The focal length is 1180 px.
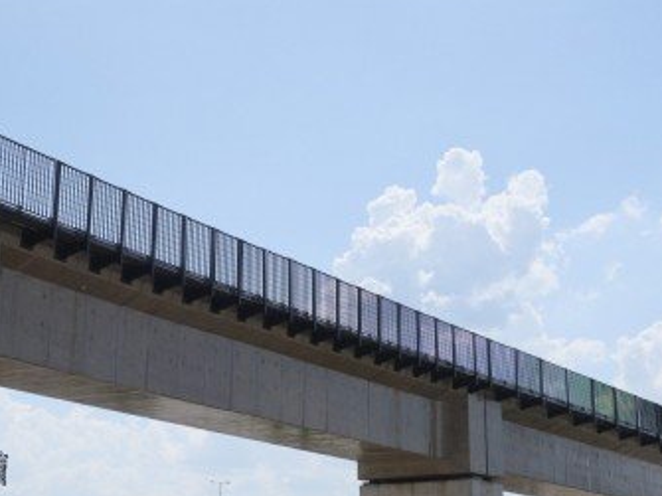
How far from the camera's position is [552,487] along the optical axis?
34596 millimetres

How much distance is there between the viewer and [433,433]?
29.5 m

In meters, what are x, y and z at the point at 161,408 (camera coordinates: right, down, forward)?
(-3.23, 3.06, 22.20)

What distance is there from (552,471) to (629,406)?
318 cm

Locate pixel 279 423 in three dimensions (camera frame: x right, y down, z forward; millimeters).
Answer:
(-1067, 3669, 24484)

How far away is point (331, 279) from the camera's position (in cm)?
2497

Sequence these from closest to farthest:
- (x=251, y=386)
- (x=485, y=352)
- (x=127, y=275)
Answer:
1. (x=127, y=275)
2. (x=251, y=386)
3. (x=485, y=352)

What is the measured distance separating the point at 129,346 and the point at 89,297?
1.23 meters

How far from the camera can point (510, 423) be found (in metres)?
32.8

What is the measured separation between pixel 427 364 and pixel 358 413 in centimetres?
210

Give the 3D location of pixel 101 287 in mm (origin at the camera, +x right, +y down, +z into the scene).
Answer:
(-3942, 674, 19988)

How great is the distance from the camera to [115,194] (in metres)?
19.5

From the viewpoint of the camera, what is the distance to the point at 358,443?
27.4 m

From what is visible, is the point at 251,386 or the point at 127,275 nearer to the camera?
the point at 127,275

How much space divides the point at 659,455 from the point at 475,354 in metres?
12.7

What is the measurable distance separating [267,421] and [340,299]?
9.98ft

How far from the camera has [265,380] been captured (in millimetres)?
24147

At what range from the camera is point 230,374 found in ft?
76.0

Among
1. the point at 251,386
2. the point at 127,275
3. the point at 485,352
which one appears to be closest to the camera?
the point at 127,275

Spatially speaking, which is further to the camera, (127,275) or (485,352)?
(485,352)

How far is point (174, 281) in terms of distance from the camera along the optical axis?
67.5 ft

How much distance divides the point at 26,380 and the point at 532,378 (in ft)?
52.2
